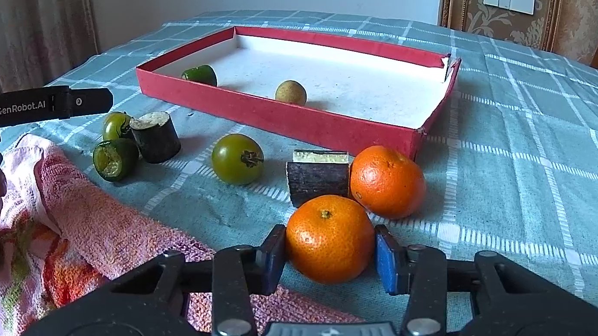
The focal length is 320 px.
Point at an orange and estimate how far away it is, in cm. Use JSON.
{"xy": [330, 235], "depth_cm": 12.0}
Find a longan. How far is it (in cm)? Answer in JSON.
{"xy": [291, 92], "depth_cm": 27.4}
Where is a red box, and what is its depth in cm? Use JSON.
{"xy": [290, 123], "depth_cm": 24.5}
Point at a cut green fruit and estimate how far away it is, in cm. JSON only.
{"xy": [115, 159], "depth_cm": 19.8}
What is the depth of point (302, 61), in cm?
39.9
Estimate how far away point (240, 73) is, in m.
0.368
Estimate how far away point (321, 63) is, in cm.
39.2
